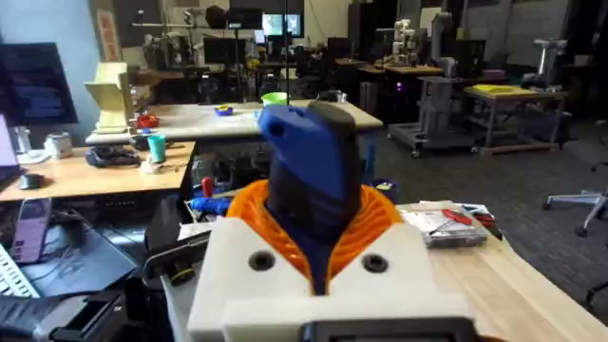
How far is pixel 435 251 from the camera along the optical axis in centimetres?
76.8
